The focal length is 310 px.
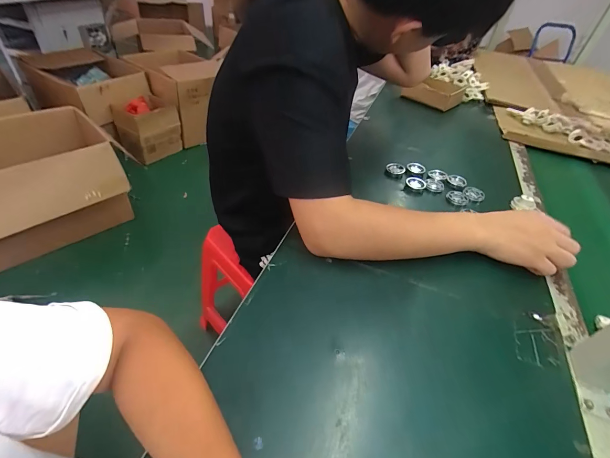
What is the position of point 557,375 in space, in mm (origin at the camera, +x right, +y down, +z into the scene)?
(301, 175, 374)

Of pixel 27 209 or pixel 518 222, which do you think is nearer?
pixel 518 222

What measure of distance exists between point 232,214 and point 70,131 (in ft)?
4.02

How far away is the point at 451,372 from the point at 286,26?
0.59 m

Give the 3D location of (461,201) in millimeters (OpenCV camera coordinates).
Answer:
(315, -54, 631)

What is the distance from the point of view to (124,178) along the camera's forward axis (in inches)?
51.68

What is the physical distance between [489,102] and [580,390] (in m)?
1.06

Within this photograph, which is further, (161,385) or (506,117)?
(506,117)

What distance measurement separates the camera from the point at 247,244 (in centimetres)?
72.5

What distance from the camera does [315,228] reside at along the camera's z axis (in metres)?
0.44

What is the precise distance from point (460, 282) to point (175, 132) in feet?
6.08

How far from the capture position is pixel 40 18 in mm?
1970

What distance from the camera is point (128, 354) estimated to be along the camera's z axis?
0.28 meters

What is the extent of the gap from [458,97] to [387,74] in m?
0.45

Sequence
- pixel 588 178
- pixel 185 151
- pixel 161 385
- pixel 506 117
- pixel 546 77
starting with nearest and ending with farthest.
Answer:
pixel 161 385
pixel 588 178
pixel 506 117
pixel 546 77
pixel 185 151

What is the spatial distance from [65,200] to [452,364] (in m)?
1.50

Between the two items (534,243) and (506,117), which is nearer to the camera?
(534,243)

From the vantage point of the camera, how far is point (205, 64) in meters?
2.06

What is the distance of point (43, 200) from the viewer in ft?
4.15

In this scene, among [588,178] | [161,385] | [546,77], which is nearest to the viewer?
[161,385]

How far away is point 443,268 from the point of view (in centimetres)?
47.0

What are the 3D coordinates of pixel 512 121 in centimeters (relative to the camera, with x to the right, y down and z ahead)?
(68.8, -35.7, 103.7)

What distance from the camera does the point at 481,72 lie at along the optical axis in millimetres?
1331
